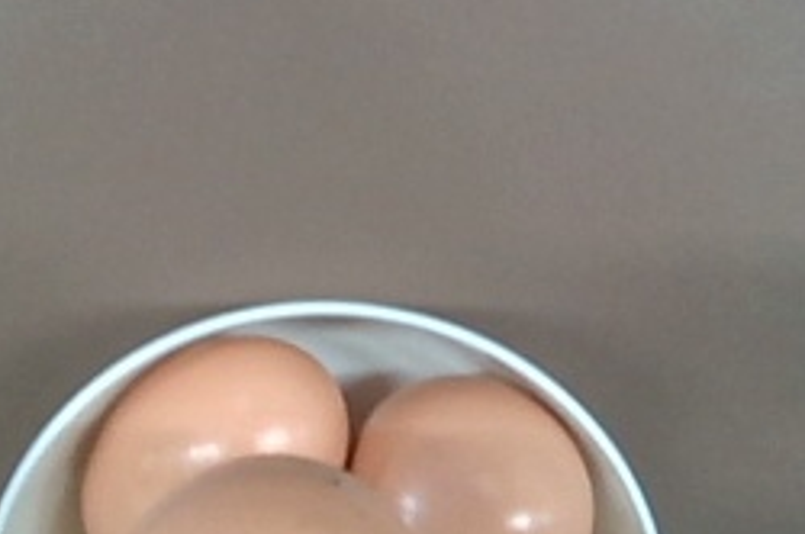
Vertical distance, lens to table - 0.244 meters
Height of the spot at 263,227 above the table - 0.000 meters
